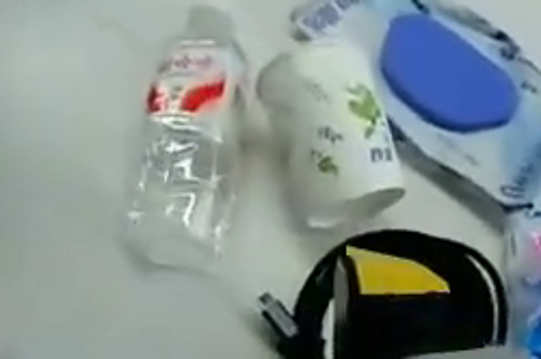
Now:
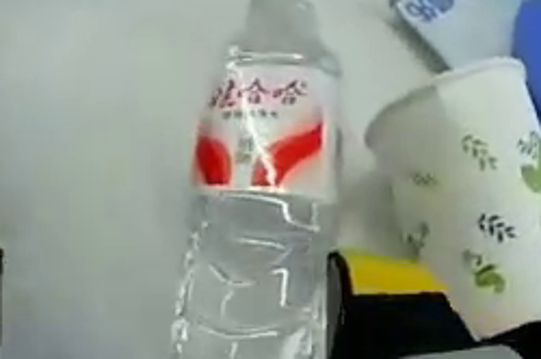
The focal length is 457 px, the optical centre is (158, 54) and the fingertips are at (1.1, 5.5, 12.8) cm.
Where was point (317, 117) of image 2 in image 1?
[222, 77]
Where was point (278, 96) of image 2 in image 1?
[198, 64]
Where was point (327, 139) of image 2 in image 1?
[229, 90]
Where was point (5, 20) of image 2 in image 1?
[6, 27]
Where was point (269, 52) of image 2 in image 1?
[194, 40]
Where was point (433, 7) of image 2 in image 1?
[324, 21]
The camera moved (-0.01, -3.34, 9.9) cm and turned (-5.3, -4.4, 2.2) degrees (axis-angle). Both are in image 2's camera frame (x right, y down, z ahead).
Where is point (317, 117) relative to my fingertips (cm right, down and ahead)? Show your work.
Same point in image 1: (222, 77)
Lens distortion: small
Without the rotation = (222, 77) rotated by (5.3, 4.4, -2.2) degrees = (258, 32)
Shift in y = 32 − 117 = -85 px
Pixels from centre = 32 − 54 = -22 px
Depth = (focal length × move down − pixels from centre × move ahead) / shift = (457 × (-3.34) − (-22) × 9.9) / (-85) = (-1526.38 − (-217.8)) / (-85) = -1308.58 / (-85) = 15.4 cm
Right of the camera ≈ 5.6 cm
Down from the camera ≈ 2.2 cm
Offset = (right, down, depth) − fingertips = (5.6, 2.2, 15.4) − (1.1, 5.5, 12.8) = (4.5, -3.3, 2.6) cm
Between the fingers? no
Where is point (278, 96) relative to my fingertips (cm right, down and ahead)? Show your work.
Same point in image 1: (198, 64)
Lens distortion: small
Without the rotation = (198, 64) rotated by (5.3, 4.4, -2.2) degrees = (233, 19)
Shift in y = 19 − 96 = -77 px
Pixels from centre = 19 − 54 = -35 px
Depth = (focal length × move down − pixels from centre × move ahead) / shift = (457 × (-3.34) − (-35) × 9.9) / (-77) = (-1526.38 − (-346.5)) / (-77) = -1179.88 / (-77) = 15.3 cm
Right of the camera = (x − centre x) × depth / focal length = (278 − 158) × 15.3 / 457 = 4.0 cm
Down from the camera = (y − centre y) × depth / focal length = (96 − 54) × 15.3 / 457 = 1.4 cm
Offset = (right, down, depth) − fingertips = (4.0, 1.4, 15.3) − (1.1, 5.5, 12.8) = (2.9, -4.1, 2.5) cm
Between the fingers? no
